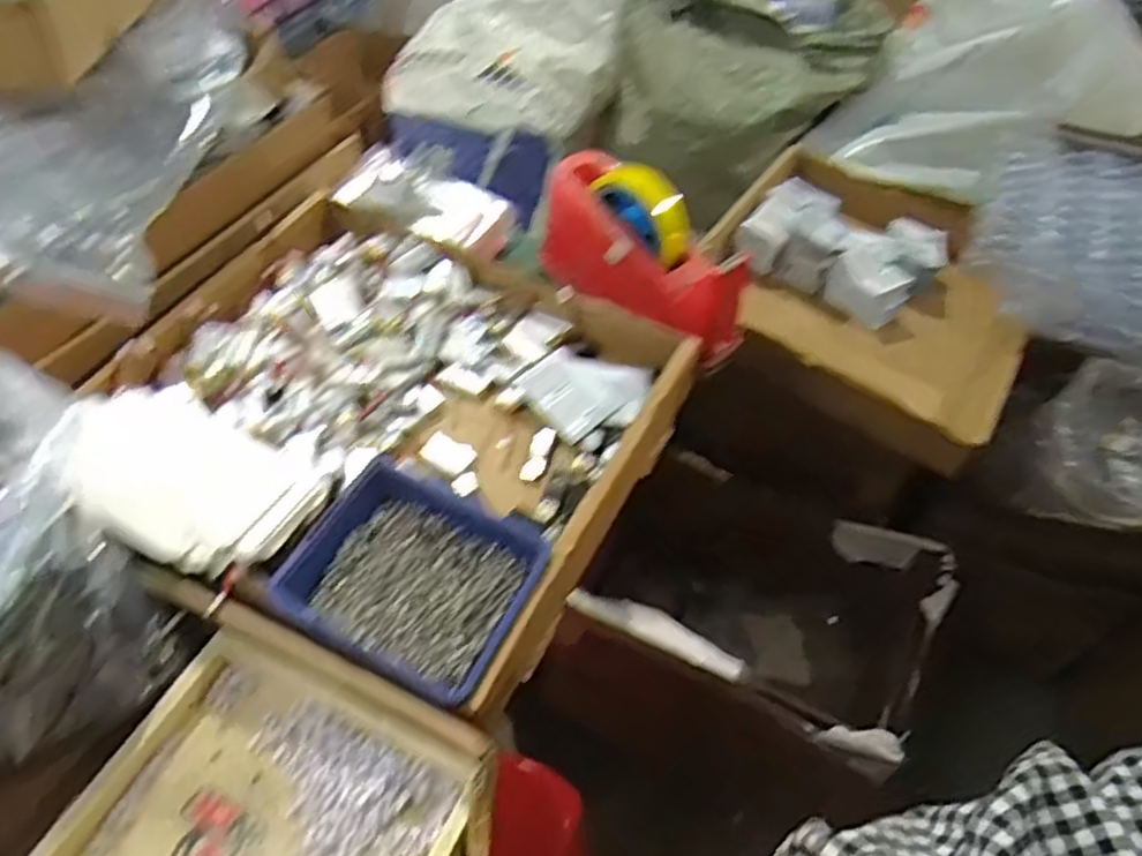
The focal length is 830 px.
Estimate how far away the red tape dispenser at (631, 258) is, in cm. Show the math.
Opposite edges: (547, 190), (741, 302)
Physical size ~ 19.2 cm
Apparent size = sqrt((741 - 547)**2 + (302 - 190)**2) = 224 px
Distance from the camera = focal length * physical size / apparent size = 830 * 19.2 / 224 = 71.1 cm
